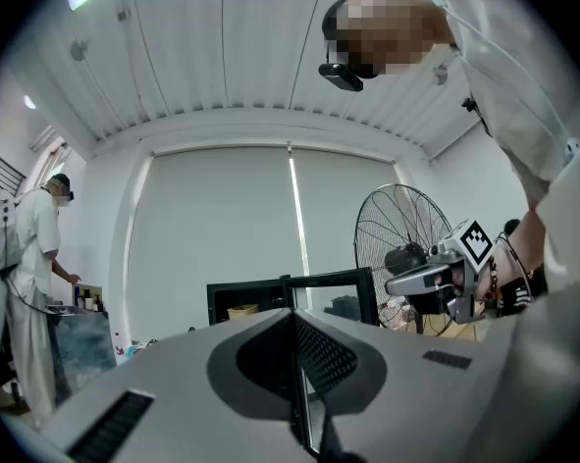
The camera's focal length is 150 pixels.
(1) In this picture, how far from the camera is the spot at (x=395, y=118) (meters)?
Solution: 1.532
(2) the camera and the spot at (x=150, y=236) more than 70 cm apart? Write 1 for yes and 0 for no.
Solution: 1
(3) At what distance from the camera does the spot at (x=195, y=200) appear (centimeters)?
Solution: 126.4
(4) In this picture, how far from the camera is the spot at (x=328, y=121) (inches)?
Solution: 61.5
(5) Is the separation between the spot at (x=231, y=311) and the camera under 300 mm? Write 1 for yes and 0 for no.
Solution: 0
